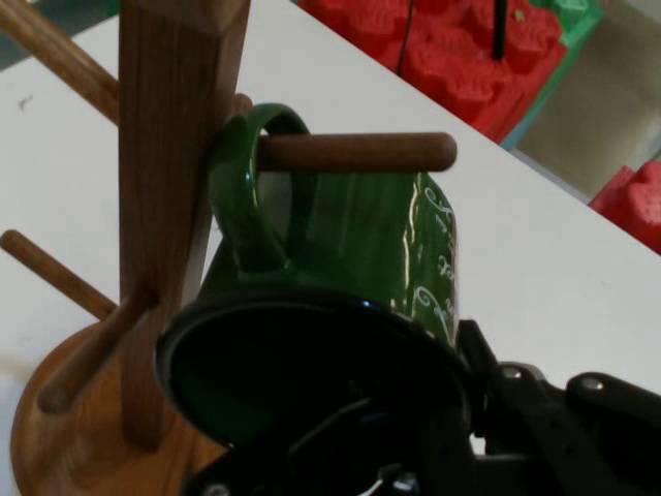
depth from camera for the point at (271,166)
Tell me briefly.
It's 14.9 cm away.
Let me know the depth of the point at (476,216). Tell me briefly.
That's 56.9 cm.
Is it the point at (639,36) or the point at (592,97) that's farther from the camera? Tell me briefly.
That's the point at (639,36).
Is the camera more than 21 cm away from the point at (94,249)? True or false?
true
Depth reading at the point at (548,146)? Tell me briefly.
About 146.7 cm.
